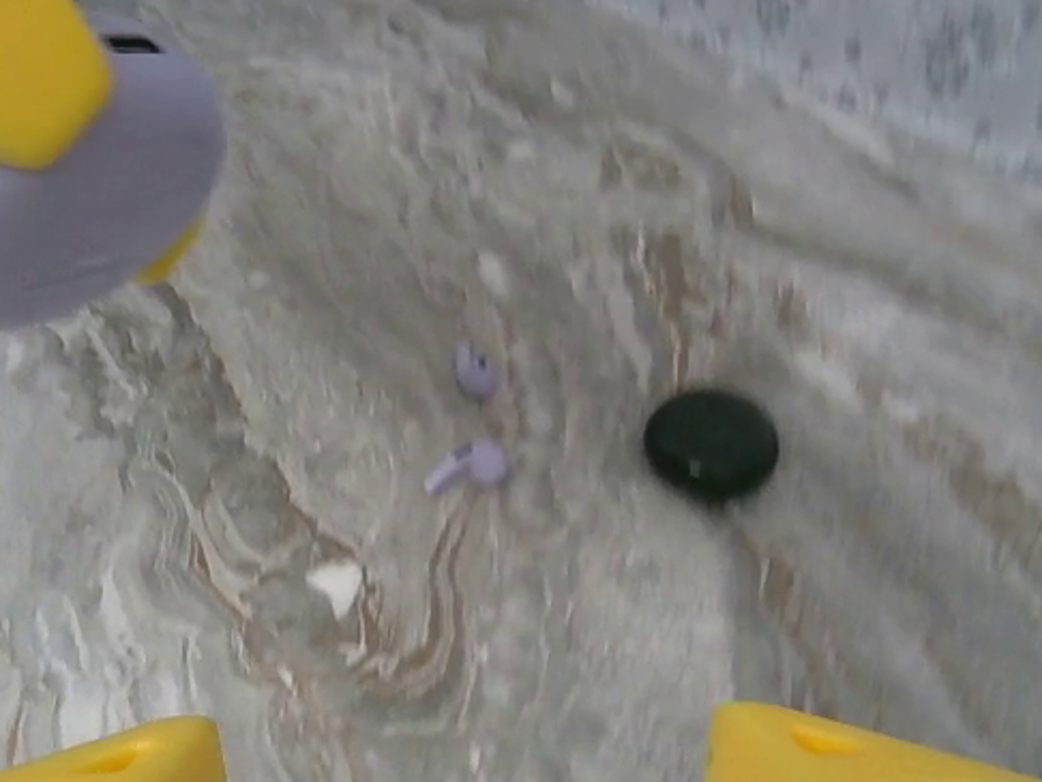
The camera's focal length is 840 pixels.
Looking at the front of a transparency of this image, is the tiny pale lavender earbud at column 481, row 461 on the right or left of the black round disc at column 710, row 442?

left

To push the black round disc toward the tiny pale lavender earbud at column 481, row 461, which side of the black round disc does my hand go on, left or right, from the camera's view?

right

